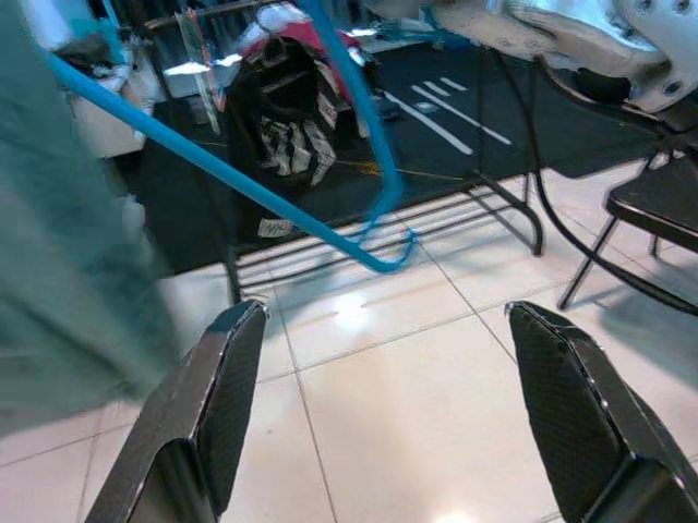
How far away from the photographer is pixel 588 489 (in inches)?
2.92

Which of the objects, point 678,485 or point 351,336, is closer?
point 678,485

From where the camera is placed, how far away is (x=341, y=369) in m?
1.07

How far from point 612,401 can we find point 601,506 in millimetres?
17

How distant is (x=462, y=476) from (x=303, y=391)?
15.54 inches

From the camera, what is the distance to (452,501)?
832mm

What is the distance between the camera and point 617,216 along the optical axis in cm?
89.6

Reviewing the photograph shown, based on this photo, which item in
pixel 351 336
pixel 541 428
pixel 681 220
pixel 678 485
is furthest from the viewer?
pixel 351 336

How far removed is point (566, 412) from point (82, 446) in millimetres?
1137

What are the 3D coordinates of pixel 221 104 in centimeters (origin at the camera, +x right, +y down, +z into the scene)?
(-29.7, -35.5, 99.7)

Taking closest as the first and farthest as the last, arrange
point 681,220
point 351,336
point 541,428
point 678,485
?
point 678,485
point 541,428
point 681,220
point 351,336

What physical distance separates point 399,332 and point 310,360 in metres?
0.24

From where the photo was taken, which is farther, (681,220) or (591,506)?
(681,220)

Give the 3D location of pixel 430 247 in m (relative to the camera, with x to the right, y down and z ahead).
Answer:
(0.241, -0.039, 1.375)

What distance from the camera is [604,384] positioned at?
0.07 m

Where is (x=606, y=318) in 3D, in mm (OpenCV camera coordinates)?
(636, 147, 1097)

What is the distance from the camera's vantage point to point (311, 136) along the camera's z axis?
110.9 centimetres

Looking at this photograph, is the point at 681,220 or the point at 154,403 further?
the point at 681,220

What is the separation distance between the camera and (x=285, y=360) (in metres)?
1.11

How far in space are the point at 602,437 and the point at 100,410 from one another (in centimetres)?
116.5

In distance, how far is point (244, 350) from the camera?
0.297ft

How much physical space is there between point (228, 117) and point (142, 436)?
41.11 inches

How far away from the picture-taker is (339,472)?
2.934 ft
